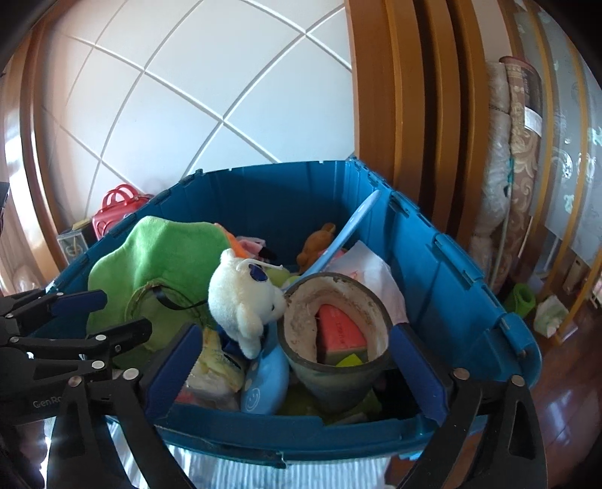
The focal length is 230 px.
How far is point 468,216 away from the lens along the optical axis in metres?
0.69

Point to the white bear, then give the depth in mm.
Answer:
(241, 297), 129 mm

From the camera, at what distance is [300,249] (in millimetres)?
648

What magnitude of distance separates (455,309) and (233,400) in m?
0.18

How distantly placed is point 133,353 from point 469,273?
0.32 metres

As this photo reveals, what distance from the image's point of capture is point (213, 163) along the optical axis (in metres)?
0.74

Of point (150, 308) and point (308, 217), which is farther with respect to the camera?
point (308, 217)

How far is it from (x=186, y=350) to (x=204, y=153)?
0.80 m

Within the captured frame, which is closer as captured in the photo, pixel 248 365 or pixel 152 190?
pixel 248 365

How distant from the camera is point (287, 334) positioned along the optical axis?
0.504 feet

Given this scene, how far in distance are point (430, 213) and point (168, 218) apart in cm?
78.5

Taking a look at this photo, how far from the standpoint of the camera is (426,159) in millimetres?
612

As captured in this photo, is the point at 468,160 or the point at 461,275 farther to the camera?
the point at 468,160

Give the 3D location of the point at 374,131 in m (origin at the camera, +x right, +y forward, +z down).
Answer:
(0.232, 0.591, -0.373)

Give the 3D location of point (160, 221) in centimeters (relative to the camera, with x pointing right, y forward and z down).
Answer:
(-12.9, 19.2, -3.3)

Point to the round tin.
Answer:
[335, 361]

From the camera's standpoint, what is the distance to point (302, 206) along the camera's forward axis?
0.59 metres

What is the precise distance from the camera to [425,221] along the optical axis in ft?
0.65

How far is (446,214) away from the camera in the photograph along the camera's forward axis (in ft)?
2.27
